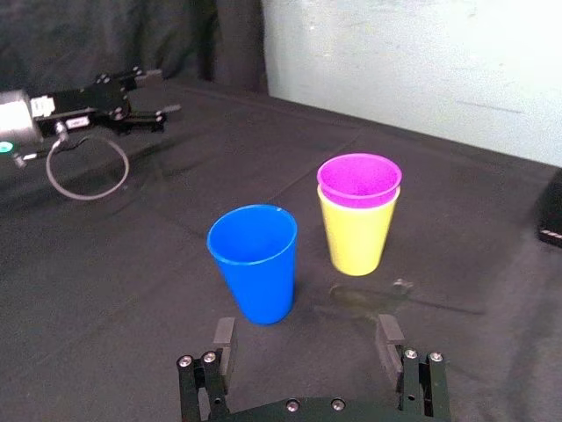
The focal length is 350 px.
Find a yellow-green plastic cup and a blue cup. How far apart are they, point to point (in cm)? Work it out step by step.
Yellow-green plastic cup: pixel (356, 230), depth ≈ 26.9 cm
Blue cup: pixel (252, 241), depth ≈ 28.8 cm
Offset in the image plane ≈ 8.3 cm
Depth offset = 28.8 − 26.9 = 1.9 cm
Straight-line distance = √(offset in the image plane² + depth offset²) = √(8.3² + 1.9²) = 8.5 cm
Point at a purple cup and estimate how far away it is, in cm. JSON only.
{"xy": [356, 180], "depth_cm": 30.4}
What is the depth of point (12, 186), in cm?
50.8
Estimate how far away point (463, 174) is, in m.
0.419
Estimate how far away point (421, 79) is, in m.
0.739
